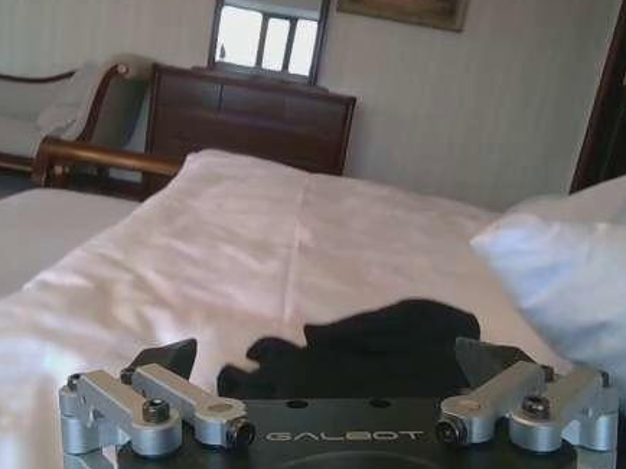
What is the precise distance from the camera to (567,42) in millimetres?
3584

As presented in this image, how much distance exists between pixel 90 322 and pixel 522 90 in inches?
143.19

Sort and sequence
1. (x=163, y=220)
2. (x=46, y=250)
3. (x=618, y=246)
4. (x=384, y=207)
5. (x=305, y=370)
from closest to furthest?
(x=305, y=370) < (x=618, y=246) < (x=163, y=220) < (x=46, y=250) < (x=384, y=207)

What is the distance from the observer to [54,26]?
3.490 metres

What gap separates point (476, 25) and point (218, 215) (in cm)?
307.9

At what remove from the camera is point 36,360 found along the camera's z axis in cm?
45.1

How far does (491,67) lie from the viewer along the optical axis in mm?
3614

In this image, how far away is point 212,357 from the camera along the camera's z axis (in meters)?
0.490

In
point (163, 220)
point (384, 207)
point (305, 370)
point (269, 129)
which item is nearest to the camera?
point (305, 370)

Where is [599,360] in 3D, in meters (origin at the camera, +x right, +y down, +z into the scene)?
(0.245, 0.107, 0.494)

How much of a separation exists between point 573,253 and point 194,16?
3.416m

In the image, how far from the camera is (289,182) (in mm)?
1417

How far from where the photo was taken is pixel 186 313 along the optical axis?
57.7 centimetres

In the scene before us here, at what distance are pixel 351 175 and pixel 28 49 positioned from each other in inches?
87.52

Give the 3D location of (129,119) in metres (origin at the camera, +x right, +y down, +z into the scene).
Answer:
(-1.076, -0.675, 3.279)

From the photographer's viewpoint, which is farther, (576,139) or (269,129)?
(576,139)

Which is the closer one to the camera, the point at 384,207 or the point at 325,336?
the point at 325,336

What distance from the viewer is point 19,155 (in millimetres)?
2923

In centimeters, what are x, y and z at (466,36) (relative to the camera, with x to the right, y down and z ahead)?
(96.5, -124.4, 356.6)

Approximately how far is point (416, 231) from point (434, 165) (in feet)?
8.847

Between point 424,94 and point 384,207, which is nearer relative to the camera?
point 384,207

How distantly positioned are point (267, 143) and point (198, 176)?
73.51 inches

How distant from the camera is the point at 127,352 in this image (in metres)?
0.480
